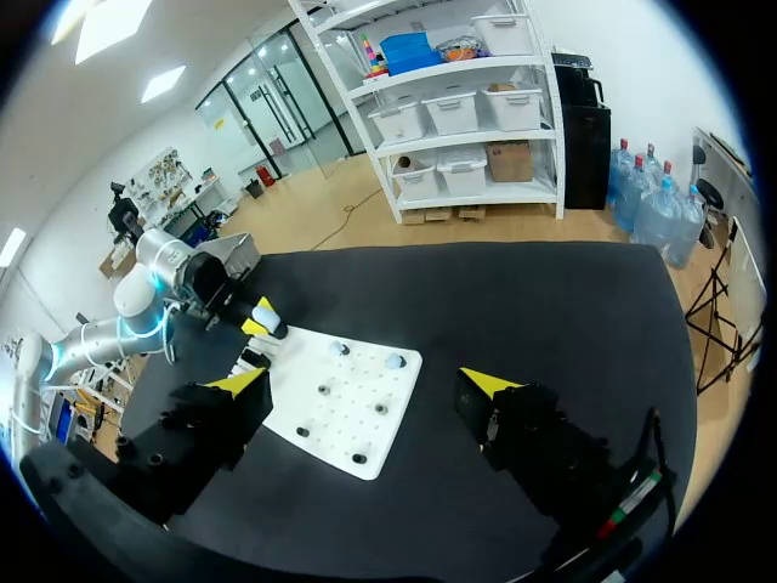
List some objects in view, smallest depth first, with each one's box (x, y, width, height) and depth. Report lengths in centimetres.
1. white pegboard: [249, 327, 173, 153]; 27.9 cm
2. white plastic bin: [481, 84, 60, 47]; 90.2 cm
3. white plastic bin: [421, 85, 59, 51]; 107.8 cm
4. white metal shelf: [375, 121, 181, 37]; 109.3 cm
5. white plastic bin: [368, 95, 59, 47]; 123.7 cm
6. white metal shelf: [397, 174, 160, 37]; 129.6 cm
7. cardboard box: [487, 141, 47, 41]; 130.1 cm
8. white plastic bin: [437, 145, 51, 52]; 133.5 cm
9. cardboard box: [458, 205, 28, 15]; 153.5 cm
10. white plastic bin: [392, 157, 50, 43]; 154.0 cm
11. cardboard box: [425, 206, 28, 15]; 166.3 cm
12. cardboard box: [402, 210, 24, 15]; 178.5 cm

